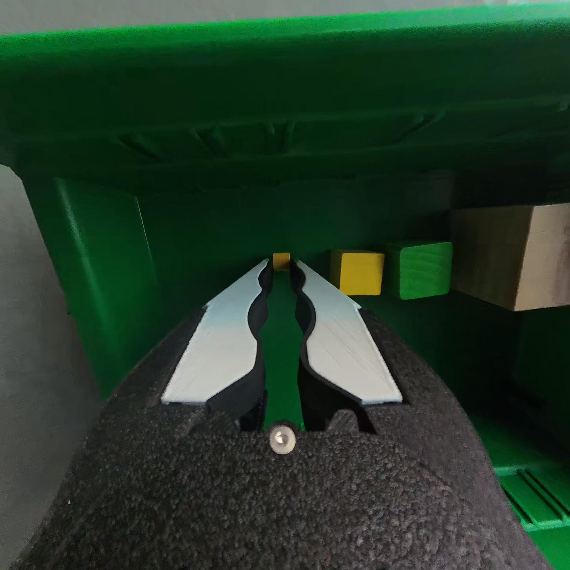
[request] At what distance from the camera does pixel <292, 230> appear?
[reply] 0.154 m
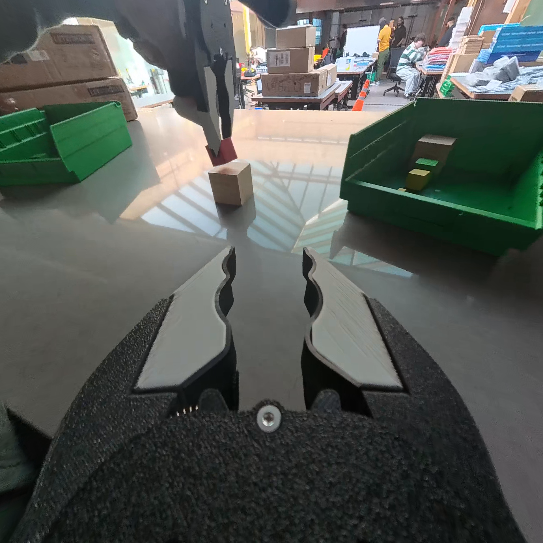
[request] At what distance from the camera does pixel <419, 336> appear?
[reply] 0.195 m
